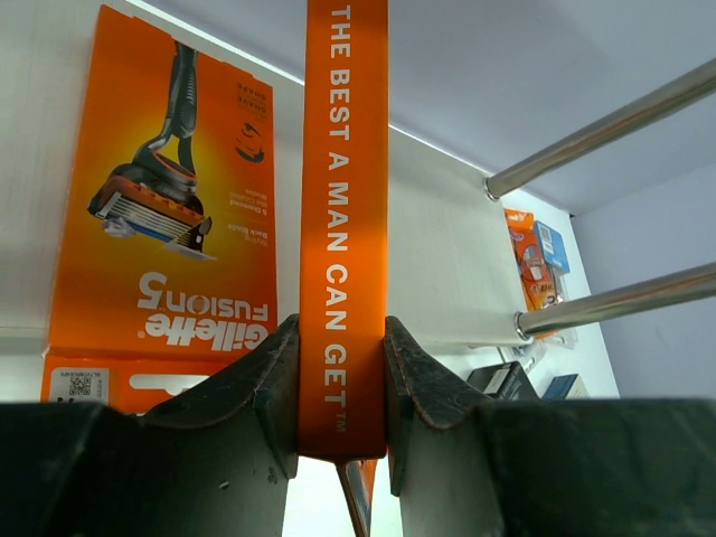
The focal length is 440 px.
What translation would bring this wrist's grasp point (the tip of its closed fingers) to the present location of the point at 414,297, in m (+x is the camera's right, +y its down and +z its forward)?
(0.048, 0.001, 0.196)

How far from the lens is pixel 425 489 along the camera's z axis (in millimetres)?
61

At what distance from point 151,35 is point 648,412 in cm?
27.1

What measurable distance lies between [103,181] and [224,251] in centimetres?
6.0

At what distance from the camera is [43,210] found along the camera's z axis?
190mm

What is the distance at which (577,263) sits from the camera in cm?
78.8

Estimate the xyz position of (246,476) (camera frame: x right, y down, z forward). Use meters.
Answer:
(-0.019, 0.033, 0.071)

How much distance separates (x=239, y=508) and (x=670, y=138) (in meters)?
0.752

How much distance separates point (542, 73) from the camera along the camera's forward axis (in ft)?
1.545

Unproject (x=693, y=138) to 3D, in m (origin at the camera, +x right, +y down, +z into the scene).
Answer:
(0.477, -0.196, 0.622)

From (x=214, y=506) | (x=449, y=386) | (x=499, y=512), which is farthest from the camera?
(x=449, y=386)

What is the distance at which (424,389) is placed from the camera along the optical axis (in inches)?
3.24

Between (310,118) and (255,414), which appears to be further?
(310,118)

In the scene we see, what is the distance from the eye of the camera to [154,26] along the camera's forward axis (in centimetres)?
23.0

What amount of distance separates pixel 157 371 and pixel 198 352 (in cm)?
1.9

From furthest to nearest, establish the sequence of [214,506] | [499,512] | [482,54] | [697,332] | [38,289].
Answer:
1. [697,332]
2. [482,54]
3. [38,289]
4. [214,506]
5. [499,512]

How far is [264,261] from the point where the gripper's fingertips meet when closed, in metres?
0.098

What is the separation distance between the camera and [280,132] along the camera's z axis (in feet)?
0.984

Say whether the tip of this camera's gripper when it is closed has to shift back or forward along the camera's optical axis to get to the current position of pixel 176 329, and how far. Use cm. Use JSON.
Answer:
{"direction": "forward", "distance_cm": 4.2}

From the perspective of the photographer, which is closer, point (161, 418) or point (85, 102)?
point (161, 418)

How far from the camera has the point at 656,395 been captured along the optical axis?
72.5 cm

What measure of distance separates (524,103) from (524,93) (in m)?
0.019

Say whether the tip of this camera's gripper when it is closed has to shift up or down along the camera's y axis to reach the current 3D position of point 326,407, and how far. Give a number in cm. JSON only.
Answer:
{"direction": "down", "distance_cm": 1.8}

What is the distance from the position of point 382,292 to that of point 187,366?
0.123 m

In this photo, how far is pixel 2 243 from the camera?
0.582 feet

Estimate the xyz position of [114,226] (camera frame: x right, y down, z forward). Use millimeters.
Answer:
(-107, -21, 188)

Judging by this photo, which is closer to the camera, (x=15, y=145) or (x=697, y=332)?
(x=15, y=145)
